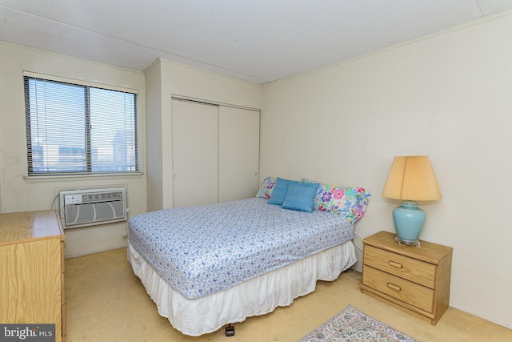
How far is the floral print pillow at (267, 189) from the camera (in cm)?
359.4
